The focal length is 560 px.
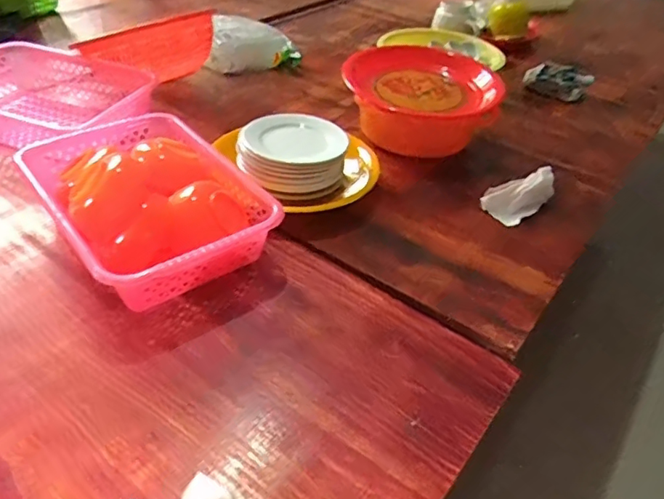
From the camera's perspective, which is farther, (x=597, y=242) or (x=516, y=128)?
(x=516, y=128)

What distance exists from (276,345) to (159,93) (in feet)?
2.275

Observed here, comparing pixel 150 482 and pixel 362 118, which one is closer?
pixel 150 482

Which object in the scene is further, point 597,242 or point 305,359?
point 597,242

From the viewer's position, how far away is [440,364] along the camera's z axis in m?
0.584

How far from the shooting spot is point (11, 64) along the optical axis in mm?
935

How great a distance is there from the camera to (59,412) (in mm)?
502

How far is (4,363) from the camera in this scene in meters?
0.541

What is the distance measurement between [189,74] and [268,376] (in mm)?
742

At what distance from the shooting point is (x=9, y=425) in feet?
1.613

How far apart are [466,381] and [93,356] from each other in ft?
1.234

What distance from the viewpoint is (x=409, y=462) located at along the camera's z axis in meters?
0.489

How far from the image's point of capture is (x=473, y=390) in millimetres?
561

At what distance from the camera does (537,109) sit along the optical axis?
1125 millimetres

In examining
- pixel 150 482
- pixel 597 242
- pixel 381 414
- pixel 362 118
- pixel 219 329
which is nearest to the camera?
pixel 150 482

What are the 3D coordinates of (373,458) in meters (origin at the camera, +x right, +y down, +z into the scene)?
(0.037, 0.183, 0.487)

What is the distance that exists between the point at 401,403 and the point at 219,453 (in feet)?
0.580

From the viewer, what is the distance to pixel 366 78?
90.4 cm

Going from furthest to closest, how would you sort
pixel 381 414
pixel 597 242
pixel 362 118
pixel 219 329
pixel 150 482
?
pixel 362 118 > pixel 597 242 > pixel 219 329 > pixel 381 414 > pixel 150 482

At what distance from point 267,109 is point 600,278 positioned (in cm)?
62.3

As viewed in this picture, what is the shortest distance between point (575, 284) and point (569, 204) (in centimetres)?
12.1

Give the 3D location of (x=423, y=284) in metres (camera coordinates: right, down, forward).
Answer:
(0.108, 0.042, 0.659)

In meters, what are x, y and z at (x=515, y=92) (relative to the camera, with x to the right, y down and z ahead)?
(0.374, -0.319, 1.134)
